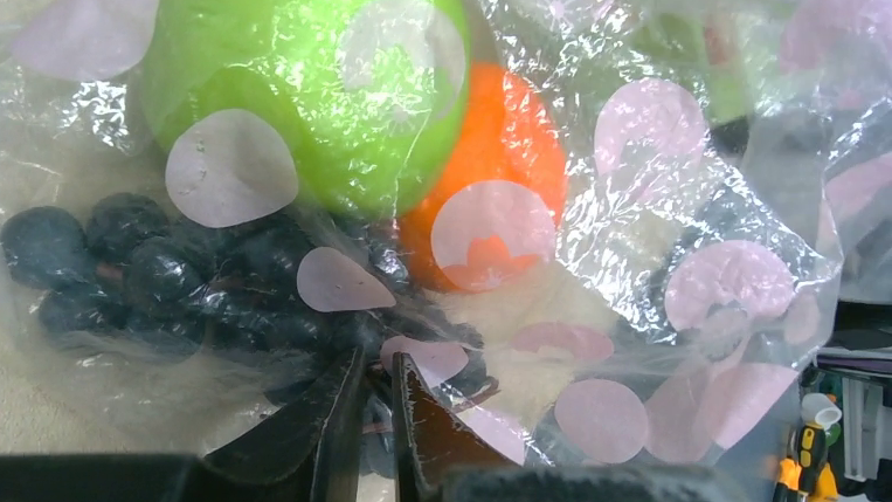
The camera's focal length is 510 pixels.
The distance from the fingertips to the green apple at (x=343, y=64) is 8.6 cm.
